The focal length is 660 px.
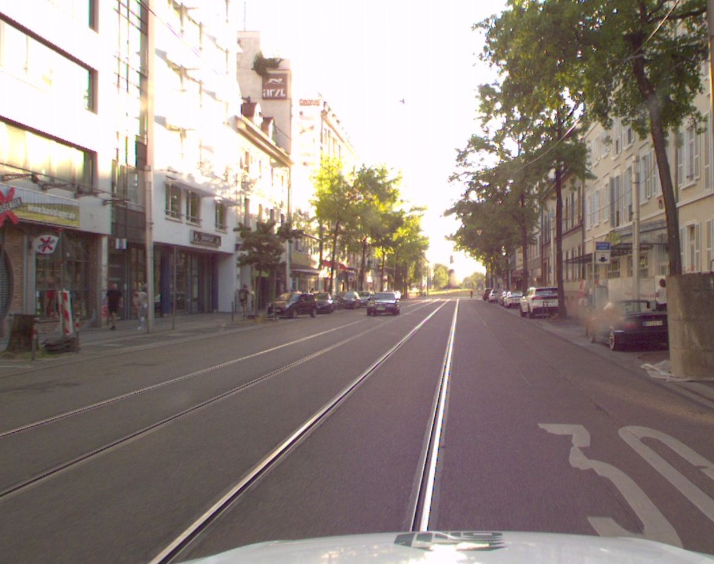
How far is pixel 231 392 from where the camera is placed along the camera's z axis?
9.80m

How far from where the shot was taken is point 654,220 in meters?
27.8

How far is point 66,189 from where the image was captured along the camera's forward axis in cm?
2462

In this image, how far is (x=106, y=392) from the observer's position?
34.2 feet

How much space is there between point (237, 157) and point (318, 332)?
21.9 meters

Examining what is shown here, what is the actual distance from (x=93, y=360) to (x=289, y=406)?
27.5ft

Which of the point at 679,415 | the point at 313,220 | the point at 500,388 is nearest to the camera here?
the point at 679,415

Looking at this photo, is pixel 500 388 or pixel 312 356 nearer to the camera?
pixel 500 388

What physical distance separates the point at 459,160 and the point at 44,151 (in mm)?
30670

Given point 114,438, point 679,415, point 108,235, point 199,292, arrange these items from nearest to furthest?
1. point 114,438
2. point 679,415
3. point 108,235
4. point 199,292

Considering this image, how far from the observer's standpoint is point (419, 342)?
18.6m

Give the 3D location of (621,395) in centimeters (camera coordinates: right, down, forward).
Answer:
(379, 160, 900)

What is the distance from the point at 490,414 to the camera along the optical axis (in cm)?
777

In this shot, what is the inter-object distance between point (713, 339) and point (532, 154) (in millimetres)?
20031

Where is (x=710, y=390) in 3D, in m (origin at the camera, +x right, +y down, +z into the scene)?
(5.44, 1.64, 9.53)

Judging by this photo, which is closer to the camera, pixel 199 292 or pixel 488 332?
pixel 488 332

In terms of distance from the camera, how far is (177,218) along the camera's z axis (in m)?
34.0

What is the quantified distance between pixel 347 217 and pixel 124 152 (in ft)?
76.4

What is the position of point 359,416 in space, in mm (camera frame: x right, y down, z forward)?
(81, 1547, 7754)

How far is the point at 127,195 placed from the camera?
26.4 meters

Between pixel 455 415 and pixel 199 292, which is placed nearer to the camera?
pixel 455 415

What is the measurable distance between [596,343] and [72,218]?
18.4 meters

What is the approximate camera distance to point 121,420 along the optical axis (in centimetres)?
802
